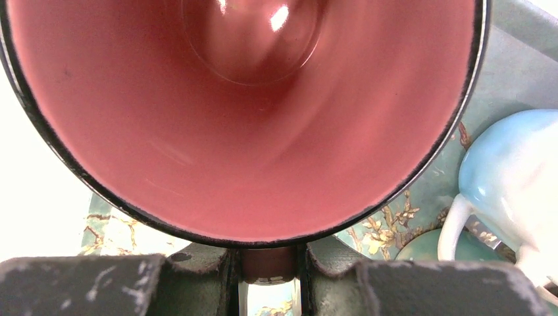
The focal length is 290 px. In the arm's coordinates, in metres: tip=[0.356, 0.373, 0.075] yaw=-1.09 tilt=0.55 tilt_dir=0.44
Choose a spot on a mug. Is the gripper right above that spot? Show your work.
Mug: at (508, 170)
Where the gripper would land: (271, 199)
Error right in the picture ≈ 0.129 m
Error up in the picture ≈ 0.014 m
Picture right, in the arm's axes = (cos(yaw), sin(yaw)) = (cos(-1.09), sin(-1.09)) = (0.462, -0.887)
Picture up, in the arm's axes = (-sin(yaw), cos(yaw)) = (0.887, 0.462)
Move = error right × picture right + error up × picture up = 0.129 × (0.462, -0.887) + 0.014 × (0.887, 0.462) = (0.072, -0.108) m
Target = tip + move = (0.356, 0.373) + (0.072, -0.108) = (0.428, 0.265) m
Length of the move = √(0.072² + (-0.108)²) = 0.130 m
Lined up (within 0.02 m)? 0.130 ≥ 0.02, so no
